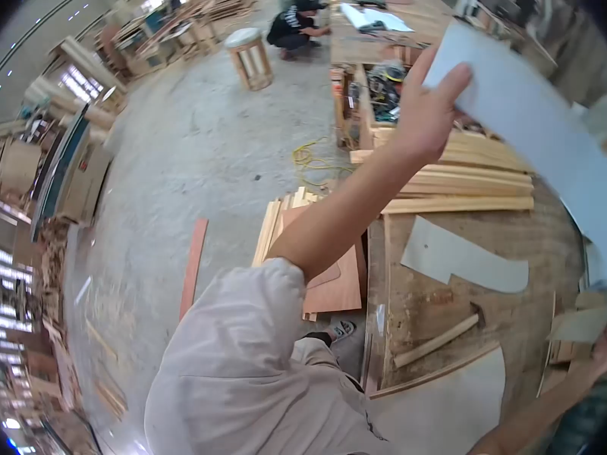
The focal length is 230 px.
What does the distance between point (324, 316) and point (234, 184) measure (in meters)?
1.082

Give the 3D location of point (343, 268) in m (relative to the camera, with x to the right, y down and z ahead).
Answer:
(0.201, 0.204, 1.159)

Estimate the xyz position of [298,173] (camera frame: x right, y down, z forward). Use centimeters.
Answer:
(-3.3, -37.0, 159.5)

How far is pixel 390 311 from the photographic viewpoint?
2.047 ft

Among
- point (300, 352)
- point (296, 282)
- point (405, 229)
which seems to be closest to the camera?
point (296, 282)

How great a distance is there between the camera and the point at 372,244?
3.635ft

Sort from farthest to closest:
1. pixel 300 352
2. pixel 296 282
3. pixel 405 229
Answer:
pixel 405 229 → pixel 300 352 → pixel 296 282

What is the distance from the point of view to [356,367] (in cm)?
120.4

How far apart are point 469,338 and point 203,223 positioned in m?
1.638

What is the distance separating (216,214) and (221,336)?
1.506 metres

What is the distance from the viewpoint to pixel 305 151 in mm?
1589

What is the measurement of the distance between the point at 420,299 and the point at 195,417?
67.0 cm

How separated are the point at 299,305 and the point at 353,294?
36.30 inches

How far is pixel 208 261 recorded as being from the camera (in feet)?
4.899

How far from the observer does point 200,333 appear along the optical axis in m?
0.182

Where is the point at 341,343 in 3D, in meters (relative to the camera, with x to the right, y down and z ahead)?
(0.220, 0.669, 1.220)

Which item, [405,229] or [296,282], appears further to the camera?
[405,229]

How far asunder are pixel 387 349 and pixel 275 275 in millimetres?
511

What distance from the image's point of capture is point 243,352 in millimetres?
178

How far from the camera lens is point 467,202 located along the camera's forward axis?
60.5 cm

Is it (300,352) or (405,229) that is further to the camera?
(405,229)

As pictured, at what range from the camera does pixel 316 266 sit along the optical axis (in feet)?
1.014
